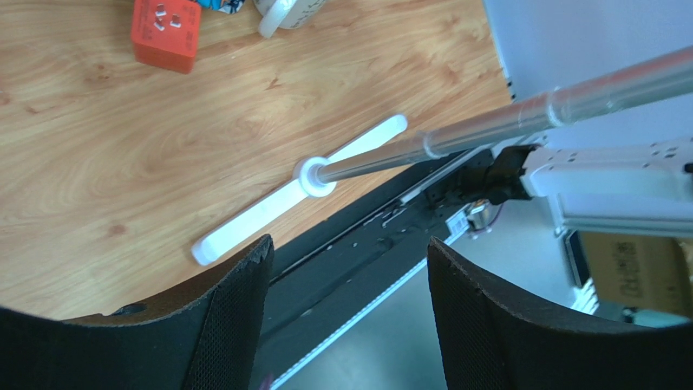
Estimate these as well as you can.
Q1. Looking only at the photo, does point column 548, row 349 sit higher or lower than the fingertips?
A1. Lower

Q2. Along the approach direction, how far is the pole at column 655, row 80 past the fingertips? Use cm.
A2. 6.1 cm

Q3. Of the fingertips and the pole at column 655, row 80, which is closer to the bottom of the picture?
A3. The fingertips

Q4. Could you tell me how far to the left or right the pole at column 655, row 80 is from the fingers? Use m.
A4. Right: 0.137 m

